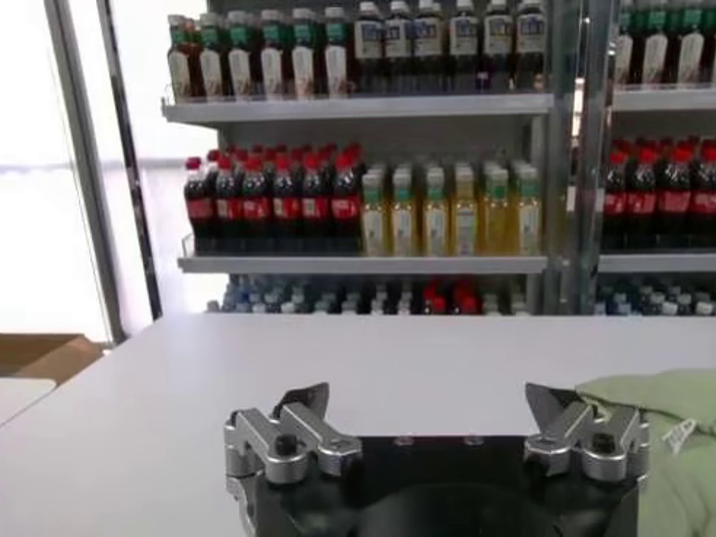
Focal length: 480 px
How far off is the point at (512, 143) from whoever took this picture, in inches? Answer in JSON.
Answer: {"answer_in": 54.1}
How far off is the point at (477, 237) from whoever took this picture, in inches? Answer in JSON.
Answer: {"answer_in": 45.1}
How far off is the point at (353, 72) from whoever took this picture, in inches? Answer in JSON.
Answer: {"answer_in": 43.6}
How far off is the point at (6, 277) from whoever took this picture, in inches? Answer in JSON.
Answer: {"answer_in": 85.6}
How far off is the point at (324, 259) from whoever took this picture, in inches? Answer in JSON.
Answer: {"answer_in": 46.3}
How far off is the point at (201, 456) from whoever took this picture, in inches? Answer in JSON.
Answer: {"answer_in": 15.3}
